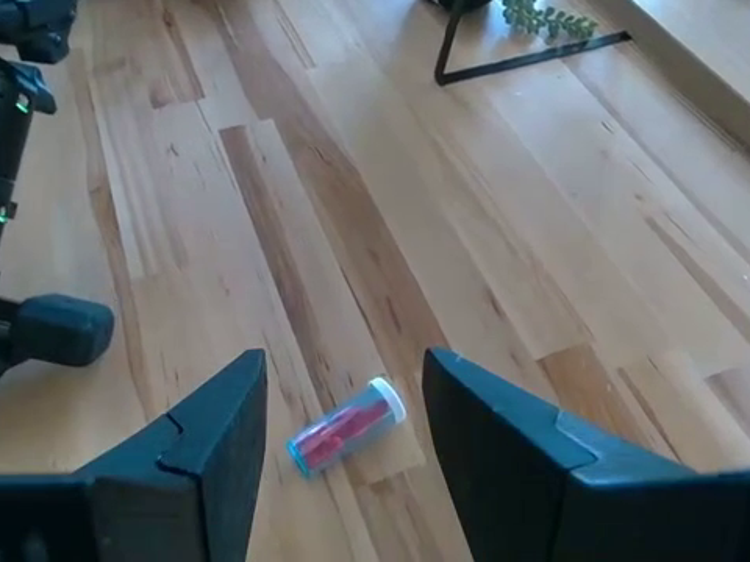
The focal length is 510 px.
Q: What's the forward offset of the pink bottle located at x=344, y=428 from the fingertips along the tool axis? Tell me briefly.
A: 5.1 inches ahead.
Q: Where is the pink bottle located at x=344, y=428 vertically relative to where my hand is pointing, in the wrist camera image? Answer in a sentence.
A: Move 4.4 inches down.
